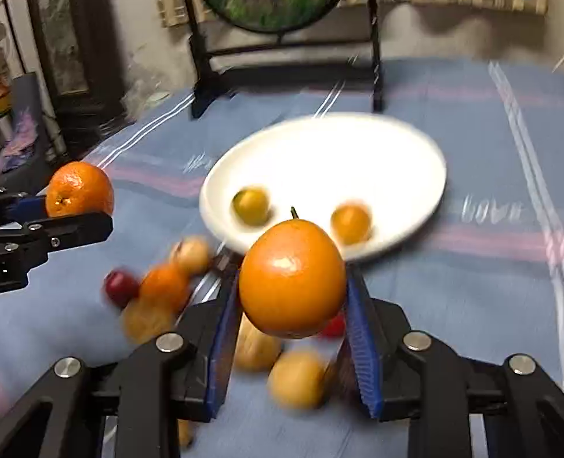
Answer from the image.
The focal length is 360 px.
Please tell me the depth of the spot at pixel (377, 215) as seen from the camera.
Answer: Approximately 33.8cm.
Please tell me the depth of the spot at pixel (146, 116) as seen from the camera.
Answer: Approximately 65.3cm.
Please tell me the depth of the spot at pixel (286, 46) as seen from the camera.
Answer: Approximately 56.6cm.
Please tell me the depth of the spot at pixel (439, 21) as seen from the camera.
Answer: Approximately 93.8cm.
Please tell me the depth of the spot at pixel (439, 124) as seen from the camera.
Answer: Approximately 44.8cm.
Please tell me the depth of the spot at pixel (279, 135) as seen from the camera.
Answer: Approximately 45.2cm.
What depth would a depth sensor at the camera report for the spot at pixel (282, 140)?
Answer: It's 45.2cm away.
